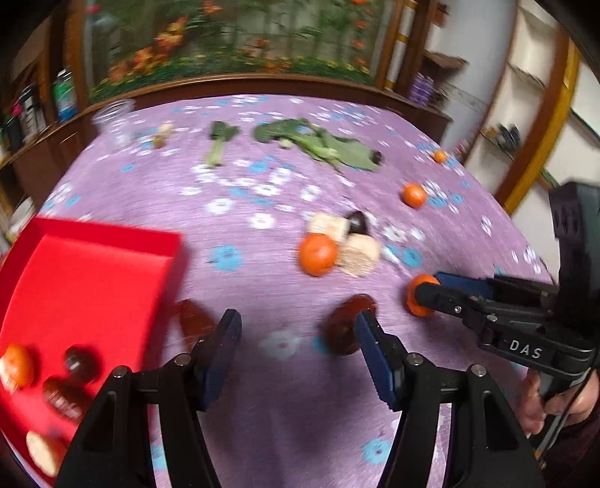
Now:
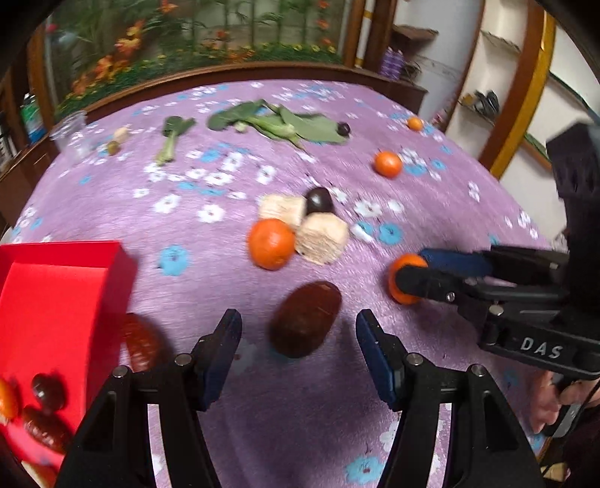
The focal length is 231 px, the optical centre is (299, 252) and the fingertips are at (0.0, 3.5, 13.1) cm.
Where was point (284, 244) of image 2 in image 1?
[330, 256]
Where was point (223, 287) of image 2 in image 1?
[272, 286]
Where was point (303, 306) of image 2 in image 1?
[346, 310]
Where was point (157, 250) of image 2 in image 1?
[210, 246]
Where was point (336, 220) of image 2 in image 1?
[372, 241]
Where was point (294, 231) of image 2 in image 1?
[337, 246]
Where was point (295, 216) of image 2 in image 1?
[338, 234]
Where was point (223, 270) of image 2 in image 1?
[273, 272]
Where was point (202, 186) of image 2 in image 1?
[252, 195]
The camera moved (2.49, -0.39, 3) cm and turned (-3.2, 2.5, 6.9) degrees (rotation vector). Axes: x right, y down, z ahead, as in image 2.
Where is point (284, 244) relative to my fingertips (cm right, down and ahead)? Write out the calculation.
In image 1: (330, 256)
Lens distortion: small
With the camera's turn undone = (330, 256) rotated by (3.2, -2.5, -6.9) degrees = (319, 240)
Shift in x = 319 − 284 = 35 px
Pixels from centre = 319 − 299 = 20 px
Depth = (focal length × move right − pixels from centre × move ahead) / shift = (231 × 2.49 − 20 × 3) / 35 = (575.19 − 60) / 35 = 515.19 / 35 = 14.7 cm
Right of the camera = (x − centre x) × depth / focal length = (284 − 299) × 14.7 / 231 = -1.0 cm
Down from the camera = (y − centre y) × depth / focal length = (244 − 252) × 14.7 / 231 = -0.5 cm
From the fingertips = (right, down, depth) − fingertips = (-1.0, -0.5, 14.7) − (0.0, 3.5, 13.1) = (-1.0, -4.0, 1.6) cm
Between the fingers? no
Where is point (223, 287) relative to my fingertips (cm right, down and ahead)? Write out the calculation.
In image 1: (272, 286)
Lens distortion: too large to triangulate
Depth ≈ 14.7 cm
Right of the camera ≈ -5.0 cm
Down from the camera ≈ 2.3 cm
From the fingertips = (right, down, depth) − fingertips = (-5.0, 2.3, 14.7) − (0.0, 3.5, 13.1) = (-5.0, -1.2, 1.6) cm
Between the fingers? no
